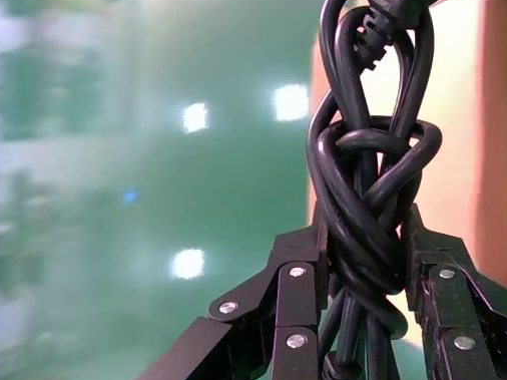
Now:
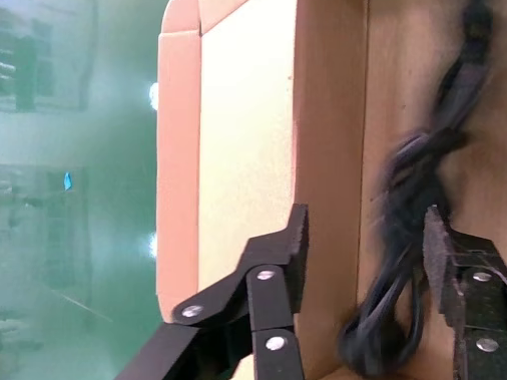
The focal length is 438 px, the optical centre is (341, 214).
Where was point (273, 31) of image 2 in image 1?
[451, 34]
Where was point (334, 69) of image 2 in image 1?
[503, 61]
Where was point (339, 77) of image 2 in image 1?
[506, 67]
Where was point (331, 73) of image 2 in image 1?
[501, 64]
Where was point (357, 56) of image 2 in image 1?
out of view
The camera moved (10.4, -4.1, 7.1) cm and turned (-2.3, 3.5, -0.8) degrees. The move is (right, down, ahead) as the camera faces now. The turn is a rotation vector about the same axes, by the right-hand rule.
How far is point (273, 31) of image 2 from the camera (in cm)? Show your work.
Same point in image 1: (451, 34)
Lens distortion: small
Corrected for the turn = (451, 34) rotated by (2.3, -3.5, 0.8) degrees = (427, 17)
Disparity in x = 427 - 273 = 154 px
Pixels from centre = 427 - 341 = 86 px
Depth = (focal length * move right - pixels from centre * move ahead) / disparity = (438 * 10.4 - 86 * 7.1) / 154 = (4555.2 - 610.6) / 154 = 3944.6 / 154 = 25.6 cm
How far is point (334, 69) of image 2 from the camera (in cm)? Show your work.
Same point in image 1: (503, 61)
Lens distortion: small
Corrected for the turn = (503, 61) rotated by (2.3, -3.5, 0.8) degrees = (478, 46)
Disparity in x = 478 - 334 = 144 px
Pixels from centre = 478 - 341 = 137 px
Depth = (focal length * move right - pixels from centre * move ahead) / disparity = (438 * 10.4 - 137 * 7.1) / 144 = (4555.2 - 972.7) / 144 = 3582.5 / 144 = 24.9 cm
